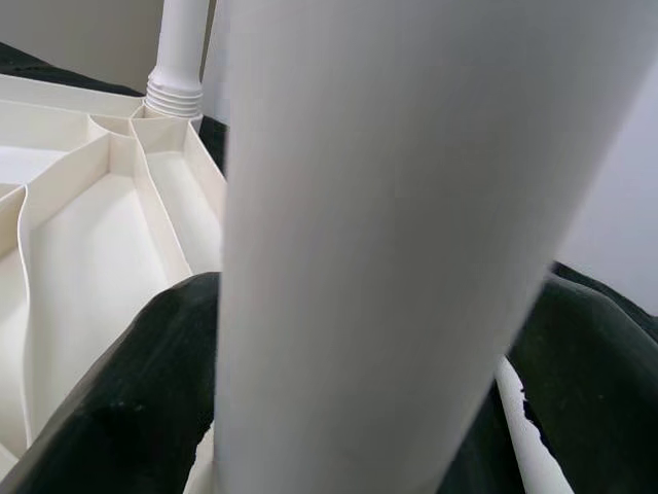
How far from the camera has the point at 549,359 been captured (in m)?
0.072

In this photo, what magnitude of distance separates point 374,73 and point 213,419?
2.44 inches

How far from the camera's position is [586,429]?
0.219ft

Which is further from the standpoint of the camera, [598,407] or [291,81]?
[598,407]

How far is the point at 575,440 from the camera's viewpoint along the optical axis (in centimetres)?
6.9

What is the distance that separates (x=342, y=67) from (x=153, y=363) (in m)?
0.048

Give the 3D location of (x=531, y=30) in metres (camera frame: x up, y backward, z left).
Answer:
(0.021, -0.042, -0.020)

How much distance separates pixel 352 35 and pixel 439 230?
2.4 centimetres

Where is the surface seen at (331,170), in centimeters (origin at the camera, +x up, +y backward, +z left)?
(0.9, -5.0, 0.0)

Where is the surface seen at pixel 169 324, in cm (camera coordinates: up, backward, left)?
(-1.3, -6.5, 2.5)

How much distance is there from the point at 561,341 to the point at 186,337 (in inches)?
2.43

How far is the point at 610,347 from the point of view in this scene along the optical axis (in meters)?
0.063

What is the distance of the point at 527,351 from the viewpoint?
0.256 ft

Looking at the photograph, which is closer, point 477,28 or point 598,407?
point 477,28

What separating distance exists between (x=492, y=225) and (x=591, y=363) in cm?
3.3

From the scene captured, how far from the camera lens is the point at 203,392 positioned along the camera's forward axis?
0.220ft

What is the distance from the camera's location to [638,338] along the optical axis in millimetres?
62

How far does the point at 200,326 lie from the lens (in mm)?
67

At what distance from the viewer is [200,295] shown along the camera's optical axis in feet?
0.235

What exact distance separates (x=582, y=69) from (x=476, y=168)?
0.014 metres
